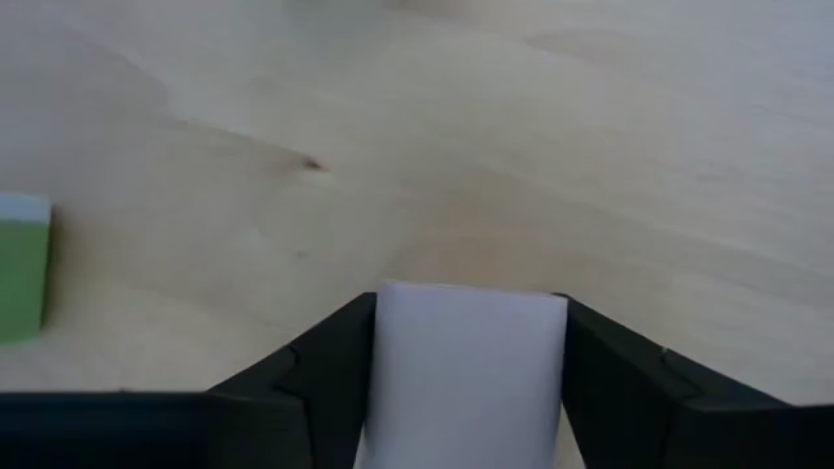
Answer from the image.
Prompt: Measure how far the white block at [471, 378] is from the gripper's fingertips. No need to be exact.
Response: 3 cm

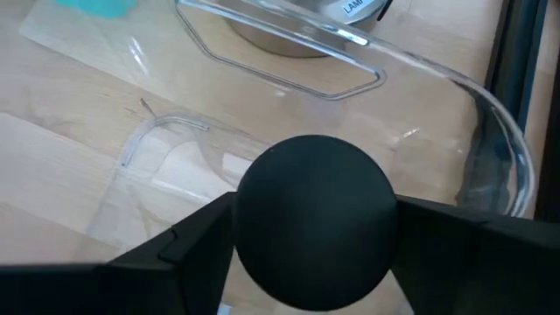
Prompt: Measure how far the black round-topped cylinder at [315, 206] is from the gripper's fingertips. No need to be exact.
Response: 3 cm

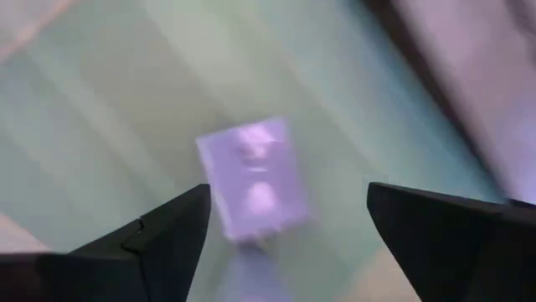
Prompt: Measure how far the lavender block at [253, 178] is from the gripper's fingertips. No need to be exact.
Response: 3 cm

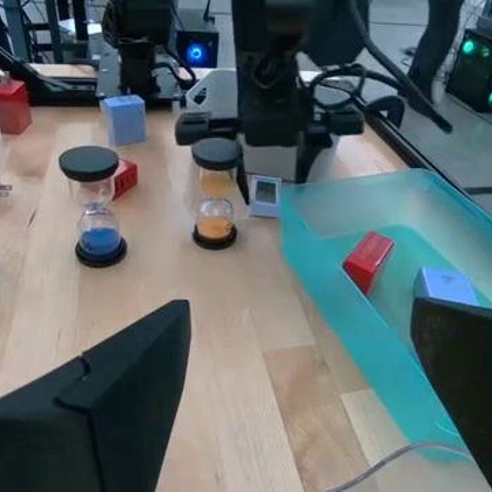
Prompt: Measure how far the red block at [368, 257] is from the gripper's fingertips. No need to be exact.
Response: 28 cm

